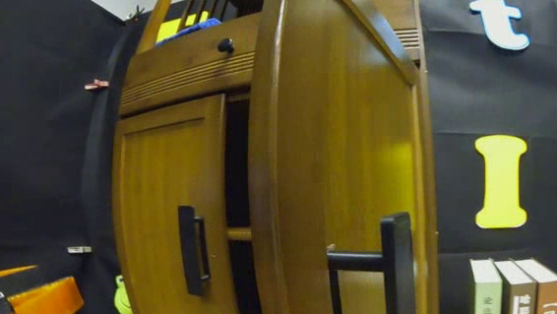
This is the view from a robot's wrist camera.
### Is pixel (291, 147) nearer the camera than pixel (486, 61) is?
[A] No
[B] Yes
B

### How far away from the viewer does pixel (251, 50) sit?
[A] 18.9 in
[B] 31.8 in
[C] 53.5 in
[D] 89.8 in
A

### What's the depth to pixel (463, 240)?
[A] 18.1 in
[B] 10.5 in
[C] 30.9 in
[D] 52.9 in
C

